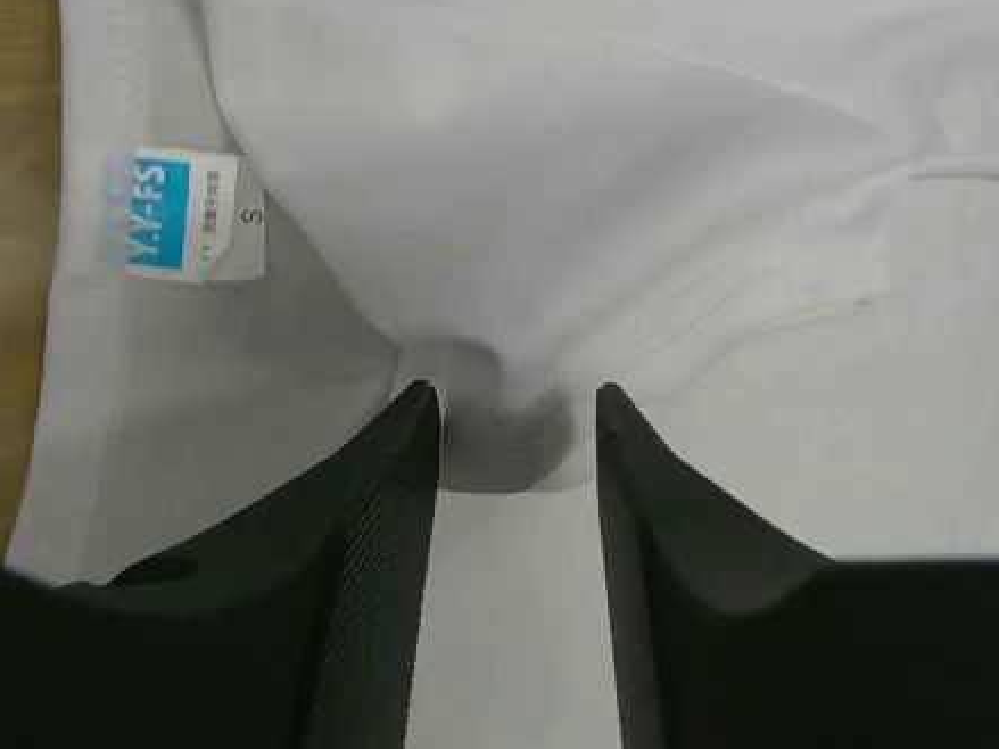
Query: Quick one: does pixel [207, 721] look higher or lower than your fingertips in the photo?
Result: Lower
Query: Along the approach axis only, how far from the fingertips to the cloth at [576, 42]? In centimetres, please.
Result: 9.8 cm
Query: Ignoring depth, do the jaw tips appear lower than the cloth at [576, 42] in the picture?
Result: Yes
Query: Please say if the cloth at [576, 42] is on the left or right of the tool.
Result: Right
